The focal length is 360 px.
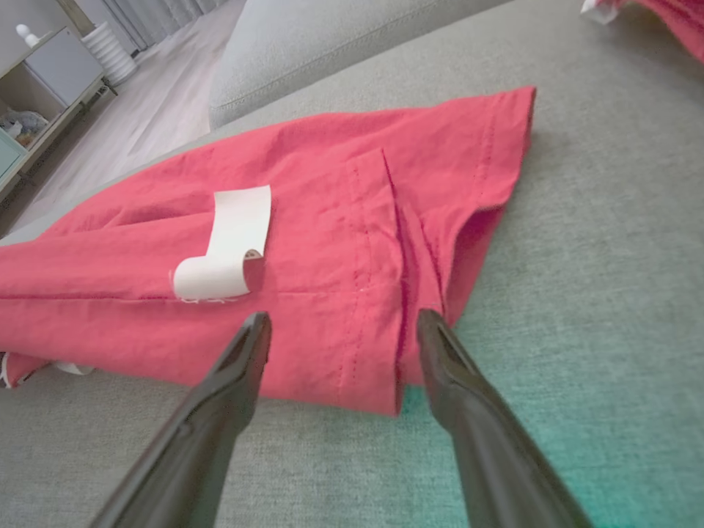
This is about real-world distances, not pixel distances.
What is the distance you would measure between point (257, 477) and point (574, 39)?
10.38 inches

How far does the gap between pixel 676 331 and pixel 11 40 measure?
136.65 inches

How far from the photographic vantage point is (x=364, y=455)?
0.11 meters

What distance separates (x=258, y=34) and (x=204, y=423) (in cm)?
62.1

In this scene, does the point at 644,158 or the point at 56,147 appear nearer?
the point at 644,158

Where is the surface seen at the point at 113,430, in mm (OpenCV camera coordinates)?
(-109, 76, 153)

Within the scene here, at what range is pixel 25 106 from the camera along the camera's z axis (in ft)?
7.18

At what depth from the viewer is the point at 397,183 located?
159mm

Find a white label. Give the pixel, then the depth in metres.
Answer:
(229, 246), 0.144 metres

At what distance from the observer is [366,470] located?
0.11m

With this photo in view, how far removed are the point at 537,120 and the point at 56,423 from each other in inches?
10.96

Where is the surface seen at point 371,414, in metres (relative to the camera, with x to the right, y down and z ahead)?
(0.006, 0.050, 0.117)

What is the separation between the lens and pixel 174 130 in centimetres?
160.1

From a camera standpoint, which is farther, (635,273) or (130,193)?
(130,193)

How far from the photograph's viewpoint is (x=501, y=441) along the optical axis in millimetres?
64

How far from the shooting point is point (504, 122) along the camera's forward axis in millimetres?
152

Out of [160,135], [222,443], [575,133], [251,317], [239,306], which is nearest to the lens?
[222,443]

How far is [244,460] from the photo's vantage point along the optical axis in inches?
4.84
